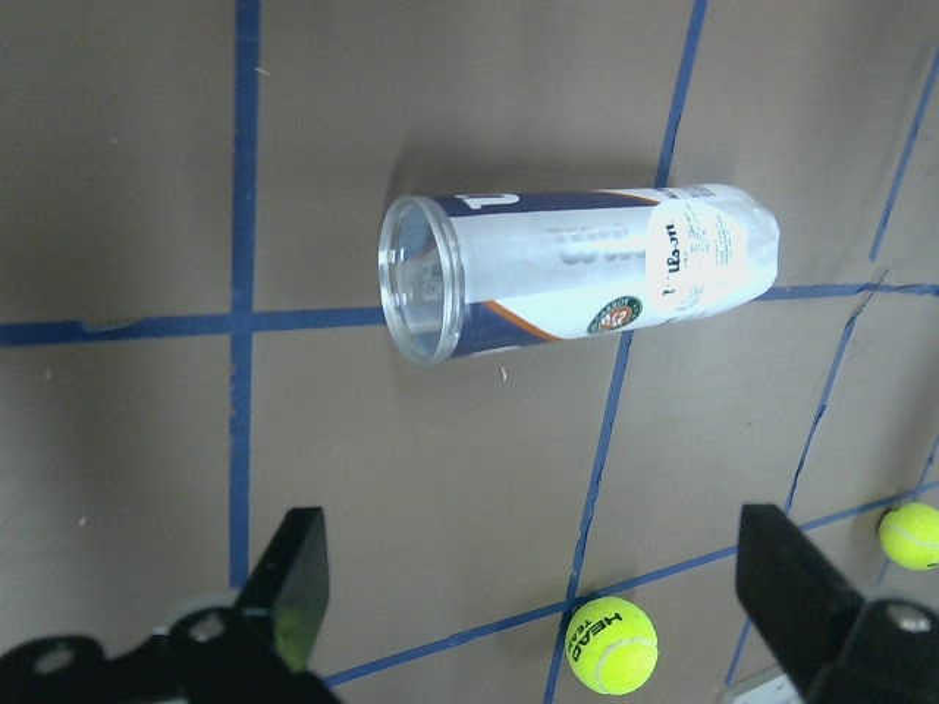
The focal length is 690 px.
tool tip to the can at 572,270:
171 mm
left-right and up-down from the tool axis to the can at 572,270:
26 mm to the right, 42 mm up
